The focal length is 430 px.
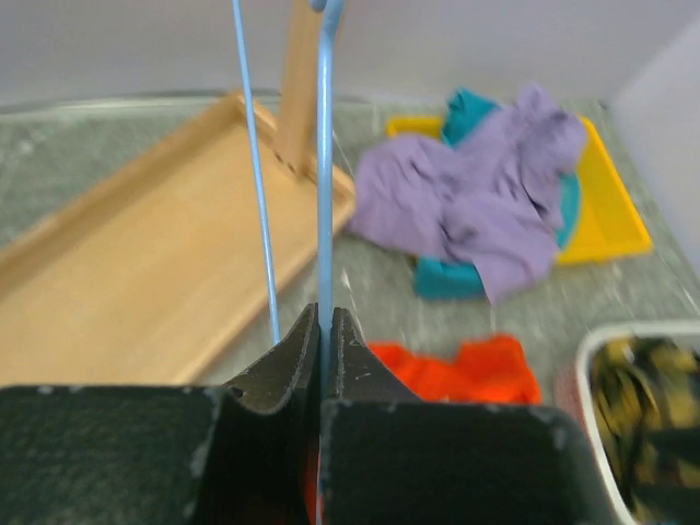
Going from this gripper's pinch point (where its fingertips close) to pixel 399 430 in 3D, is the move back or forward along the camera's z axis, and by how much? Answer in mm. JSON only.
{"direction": "back", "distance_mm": 117}

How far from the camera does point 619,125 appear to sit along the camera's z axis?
2.744 ft

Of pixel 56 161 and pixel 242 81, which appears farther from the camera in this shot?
pixel 242 81

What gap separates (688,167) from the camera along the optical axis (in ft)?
2.385

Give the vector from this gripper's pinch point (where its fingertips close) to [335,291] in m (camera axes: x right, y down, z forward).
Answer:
(-0.011, 0.016, 0.406)

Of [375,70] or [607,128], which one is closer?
[375,70]

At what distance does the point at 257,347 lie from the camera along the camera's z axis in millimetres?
506

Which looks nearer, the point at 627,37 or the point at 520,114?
the point at 520,114

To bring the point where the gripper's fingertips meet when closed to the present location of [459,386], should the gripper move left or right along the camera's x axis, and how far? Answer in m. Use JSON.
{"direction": "right", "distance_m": 0.117}

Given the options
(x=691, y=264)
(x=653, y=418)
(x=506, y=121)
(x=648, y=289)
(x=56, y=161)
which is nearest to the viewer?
(x=653, y=418)

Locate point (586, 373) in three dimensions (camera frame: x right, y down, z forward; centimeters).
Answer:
(27.4, 12.4, 48.8)

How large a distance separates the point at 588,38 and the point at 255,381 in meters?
0.828

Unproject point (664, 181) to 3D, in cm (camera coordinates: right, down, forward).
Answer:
(57.4, -15.3, 76.9)

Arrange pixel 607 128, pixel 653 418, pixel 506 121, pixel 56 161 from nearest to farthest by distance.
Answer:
pixel 653 418, pixel 56 161, pixel 506 121, pixel 607 128

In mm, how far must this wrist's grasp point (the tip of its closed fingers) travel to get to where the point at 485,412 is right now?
118

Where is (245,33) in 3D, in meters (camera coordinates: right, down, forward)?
(-0.138, -0.312, 0.570)

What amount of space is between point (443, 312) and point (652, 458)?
0.906 feet

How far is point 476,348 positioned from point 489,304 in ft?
0.407

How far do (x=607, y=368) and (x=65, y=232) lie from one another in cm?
64.0

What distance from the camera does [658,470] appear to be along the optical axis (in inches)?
18.01

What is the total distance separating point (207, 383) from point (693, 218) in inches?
32.34

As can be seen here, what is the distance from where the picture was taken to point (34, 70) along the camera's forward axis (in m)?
0.532

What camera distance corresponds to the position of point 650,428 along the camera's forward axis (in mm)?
466

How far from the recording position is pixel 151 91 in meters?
0.614

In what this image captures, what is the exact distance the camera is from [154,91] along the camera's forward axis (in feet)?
2.017

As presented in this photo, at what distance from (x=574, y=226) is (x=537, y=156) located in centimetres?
14.9

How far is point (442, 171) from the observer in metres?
0.598
